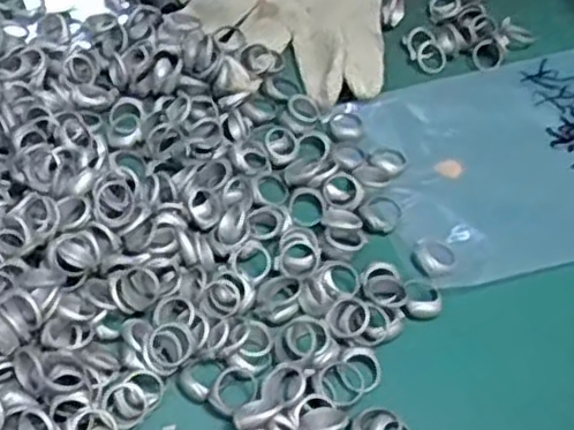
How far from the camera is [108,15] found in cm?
53.2

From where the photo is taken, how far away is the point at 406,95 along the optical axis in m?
0.526

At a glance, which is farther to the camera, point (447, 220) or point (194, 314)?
point (447, 220)

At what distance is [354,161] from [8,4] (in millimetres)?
258

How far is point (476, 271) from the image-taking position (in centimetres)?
45.0

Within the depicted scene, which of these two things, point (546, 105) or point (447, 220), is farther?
point (546, 105)

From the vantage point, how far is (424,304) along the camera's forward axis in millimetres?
433

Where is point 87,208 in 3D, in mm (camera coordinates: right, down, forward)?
(-104, -4, 413)

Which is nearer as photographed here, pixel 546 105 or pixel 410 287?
pixel 410 287

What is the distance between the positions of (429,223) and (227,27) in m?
0.189

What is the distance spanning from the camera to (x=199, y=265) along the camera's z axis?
1.366 feet

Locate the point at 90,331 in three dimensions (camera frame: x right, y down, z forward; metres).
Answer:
(-0.096, 0.057, 0.390)

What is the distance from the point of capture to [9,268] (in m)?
0.392

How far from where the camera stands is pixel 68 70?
1.620 ft

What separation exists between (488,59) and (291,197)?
189mm

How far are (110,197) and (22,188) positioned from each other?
0.050 metres

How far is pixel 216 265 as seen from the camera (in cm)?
43.1

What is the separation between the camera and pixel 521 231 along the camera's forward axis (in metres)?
0.478

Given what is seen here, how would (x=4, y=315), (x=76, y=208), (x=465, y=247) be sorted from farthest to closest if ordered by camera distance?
(x=465, y=247) → (x=76, y=208) → (x=4, y=315)

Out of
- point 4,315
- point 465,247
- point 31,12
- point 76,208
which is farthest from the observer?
point 31,12

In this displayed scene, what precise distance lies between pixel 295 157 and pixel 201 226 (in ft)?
0.248

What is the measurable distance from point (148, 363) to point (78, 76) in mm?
209

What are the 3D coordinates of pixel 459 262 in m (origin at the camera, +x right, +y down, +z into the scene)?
(0.093, 0.026, 0.454)
